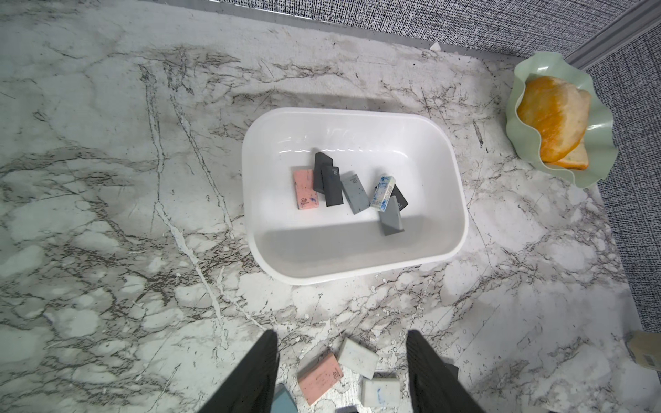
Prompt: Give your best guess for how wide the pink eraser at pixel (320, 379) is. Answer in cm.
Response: 2.6cm.

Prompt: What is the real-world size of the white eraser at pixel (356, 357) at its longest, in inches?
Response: 1.8in.

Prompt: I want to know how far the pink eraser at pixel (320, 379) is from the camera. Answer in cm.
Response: 23.8cm.

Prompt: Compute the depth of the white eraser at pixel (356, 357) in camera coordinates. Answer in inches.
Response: 10.0in.

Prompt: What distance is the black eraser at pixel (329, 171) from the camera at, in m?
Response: 0.269m.

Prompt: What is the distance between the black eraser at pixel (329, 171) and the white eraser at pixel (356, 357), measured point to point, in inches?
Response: 7.7in.

